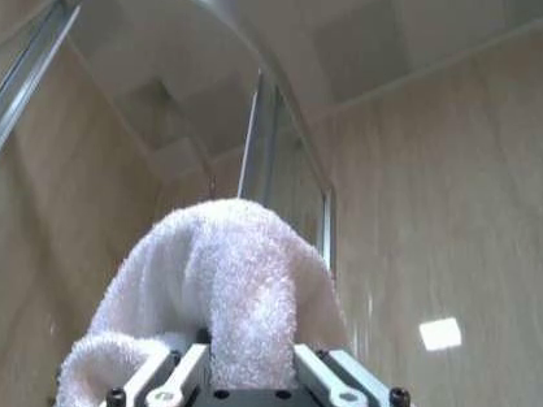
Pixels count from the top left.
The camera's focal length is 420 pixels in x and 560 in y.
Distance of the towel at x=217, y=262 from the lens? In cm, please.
~19cm.
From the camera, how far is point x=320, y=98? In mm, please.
~1630mm.
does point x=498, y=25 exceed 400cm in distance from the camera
No.
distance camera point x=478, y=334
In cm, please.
~102cm.
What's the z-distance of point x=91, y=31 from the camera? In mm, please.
~1549mm.
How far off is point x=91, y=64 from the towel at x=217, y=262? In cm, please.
~167cm.
